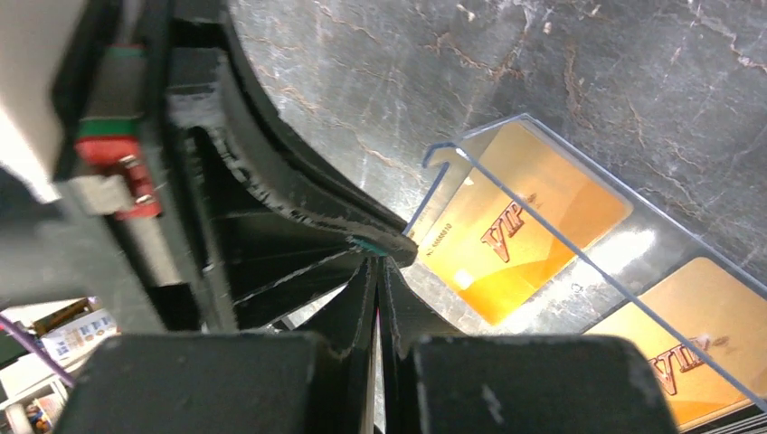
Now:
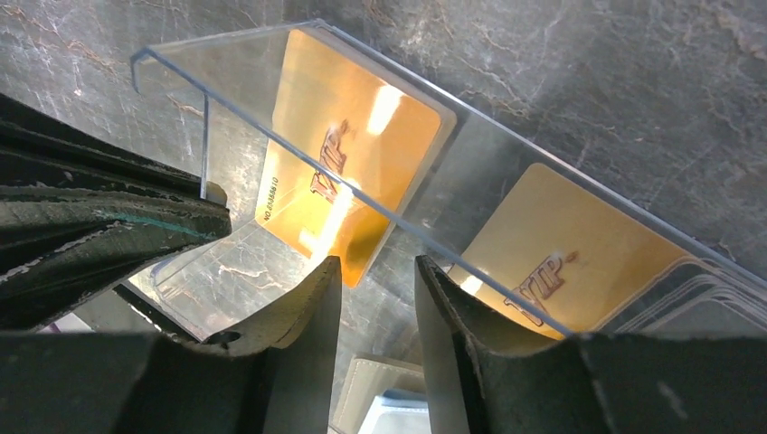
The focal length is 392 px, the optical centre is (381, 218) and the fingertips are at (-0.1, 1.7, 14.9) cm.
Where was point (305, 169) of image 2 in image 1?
[481, 223]
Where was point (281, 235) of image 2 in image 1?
[436, 270]
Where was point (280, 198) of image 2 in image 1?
[448, 241]
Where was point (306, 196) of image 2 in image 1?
[474, 244]
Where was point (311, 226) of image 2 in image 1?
[470, 269]
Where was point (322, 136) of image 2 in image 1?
[506, 202]
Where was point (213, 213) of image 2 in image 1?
[410, 248]
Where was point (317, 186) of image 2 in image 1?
[488, 238]
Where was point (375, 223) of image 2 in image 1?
[533, 278]
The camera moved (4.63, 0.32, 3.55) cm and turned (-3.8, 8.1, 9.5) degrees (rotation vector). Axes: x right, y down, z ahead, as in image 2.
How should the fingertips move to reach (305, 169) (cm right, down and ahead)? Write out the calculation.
In image 1: (481, 223)
Lens distortion: small
Corrected for the turn = (481, 223) rotated by (3.8, -8.1, -9.5) degrees = (421, 186)
Disparity in x = 421 − 305 = 116 px
Pixels from centre = 421 − 381 = 40 px
Depth = (focal length × move right − pixels from centre × move ahead) ÷ disparity = (392 × 4.63 − 40 × 3.55) ÷ 116 = (1814.96 − 142) ÷ 116 = 1672.96 ÷ 116 = 14.4 cm
Right of the camera = (x − centre x) × depth ÷ focal length = (305 − 381) × 14.4 ÷ 392 = -2.8 cm
Down from the camera = (y − centre y) × depth ÷ focal length = (169 − 218) × 14.4 ÷ 392 = -1.8 cm
From the fingertips = (right, down, depth) − fingertips = (-2.8, -1.8, 14.4) − (-0.1, 1.7, 14.9) = (-2.7, -3.5, -0.5) cm
Between the fingers? no
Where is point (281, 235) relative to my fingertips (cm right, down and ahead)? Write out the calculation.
In image 1: (436, 270)
Lens distortion: small
Corrected for the turn = (436, 270) rotated by (3.8, -8.1, -9.5) degrees = (386, 238)
Disparity in x = 386 − 281 = 105 px
Pixels from centre = 386 − 381 = 5 px
Depth = (focal length × move right − pixels from centre × move ahead) ÷ disparity = (392 × 4.63 − 5 × 3.55) ÷ 105 = (1814.96 − 17.75) ÷ 105 = 1797.21 ÷ 105 = 17.1 cm
Right of the camera = (x − centre x) × depth ÷ focal length = (281 − 381) × 17.1 ÷ 392 = -4.4 cm
Down from the camera = (y − centre y) × depth ÷ focal length = (235 − 218) × 17.1 ÷ 392 = 0.7 cm
From the fingertips = (right, down, depth) − fingertips = (-4.4, 0.7, 17.1) − (-0.1, 1.7, 14.9) = (-4.3, -1.0, 2.2) cm
Between the fingers? no
